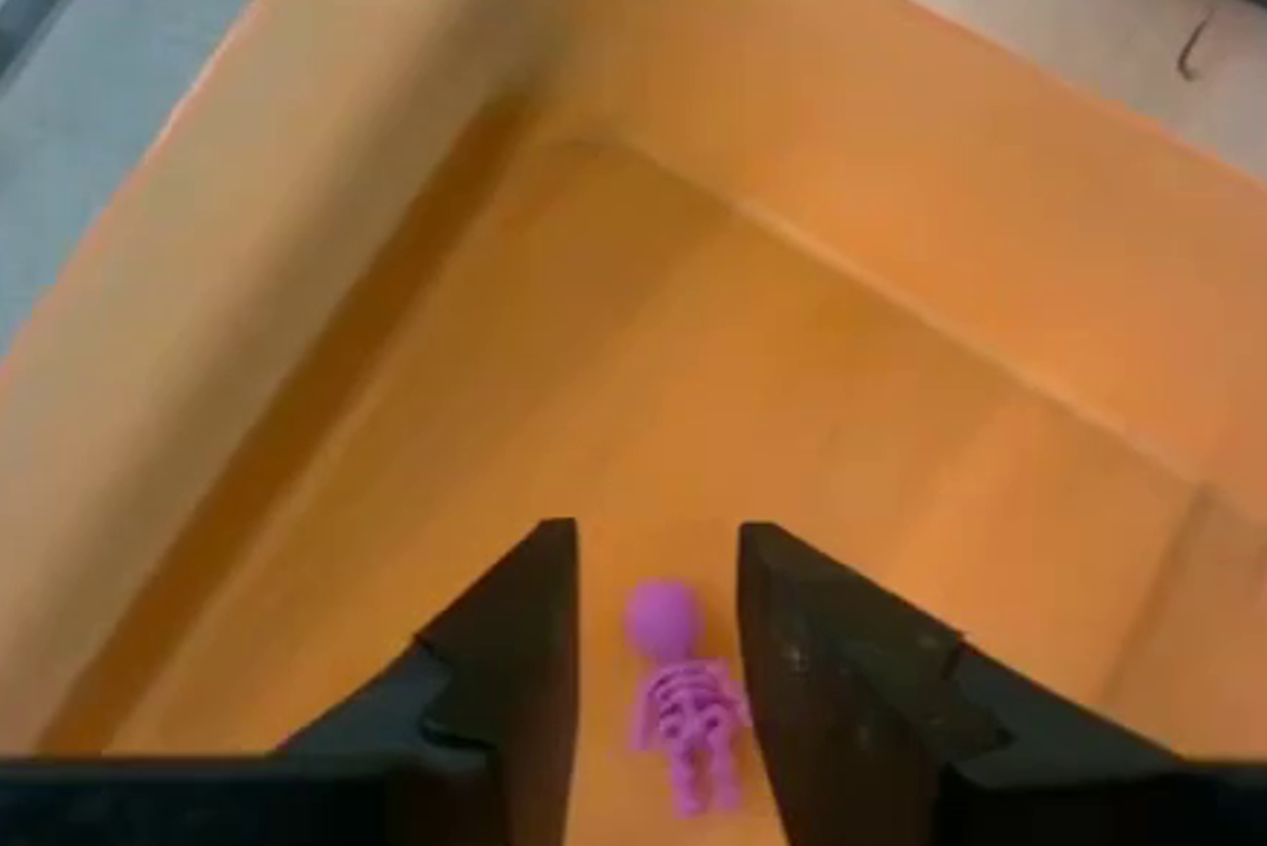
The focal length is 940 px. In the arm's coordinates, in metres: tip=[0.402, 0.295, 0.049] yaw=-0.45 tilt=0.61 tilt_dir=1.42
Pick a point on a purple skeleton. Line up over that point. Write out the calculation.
Purple skeleton: pixel (684, 705)
Where the gripper would land: (692, 576)
Gap right in the picture ≈ -0.002 m
Gap up in the picture ≈ -0.019 m
Picture right, in the arm's axes = (cos(yaw), sin(yaw)) = (cos(-0.45), sin(-0.45)) = (0.900, -0.435)
Picture up, in the arm's axes = (-sin(yaw), cos(yaw)) = (0.435, 0.900)
Move = gap right × picture right + gap up × picture up = -0.002 × (0.900, -0.435) + (-0.019) × (0.435, 0.900) = (-0.010, -0.016) m
Goal = tip + move = (0.402, 0.295) + (-0.010, -0.016) = (0.392, 0.279) m
Length of the move = √((-0.010)² + (-0.016)²) = 0.019 m
Lined up before the move (within 0.02 m)? 0.019 < 0.02, so yes
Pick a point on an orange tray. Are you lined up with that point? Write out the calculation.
Orange tray: pixel (916, 245)
Where the gripper would land: (692, 576)
Gap right in the picture ≈ 0.036 m
Gap up in the picture ≈ 0.046 m
Picture right, in the arm's axes = (cos(yaw), sin(yaw)) = (cos(-0.45), sin(-0.45)) = (0.900, -0.435)
Picture up, in the arm's axes = (-sin(yaw), cos(yaw)) = (0.435, 0.900)
Move = gap right × picture right + gap up × picture up = 0.036 × (0.900, -0.435) + 0.046 × (0.435, 0.900) = (0.052, 0.026) m
Goal = tip + move = (0.402, 0.295) + (0.052, 0.026) = (0.454, 0.321) m
Length of the move = √(0.052² + 0.026²) = 0.058 m
Lined up (within 0.02 m)? 0.058 ≥ 0.02, so no
